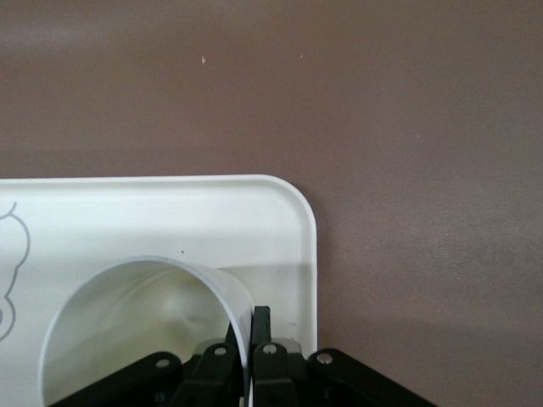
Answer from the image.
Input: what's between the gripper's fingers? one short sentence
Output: The rim of the white cup is between the gripper's fingers.
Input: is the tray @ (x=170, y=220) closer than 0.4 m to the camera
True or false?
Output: true
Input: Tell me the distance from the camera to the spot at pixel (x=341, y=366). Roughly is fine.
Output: About 0.11 m from the camera.
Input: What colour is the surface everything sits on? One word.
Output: Brown
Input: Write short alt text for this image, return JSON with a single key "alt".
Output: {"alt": "Black gripper holding the rim of a white cup over a white tray on a brown surface"}
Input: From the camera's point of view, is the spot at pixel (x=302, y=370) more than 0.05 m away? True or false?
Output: true
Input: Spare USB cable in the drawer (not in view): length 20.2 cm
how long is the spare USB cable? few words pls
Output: 20.2 cm long
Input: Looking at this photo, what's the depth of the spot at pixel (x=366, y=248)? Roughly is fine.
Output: The depth is 0.19 m.
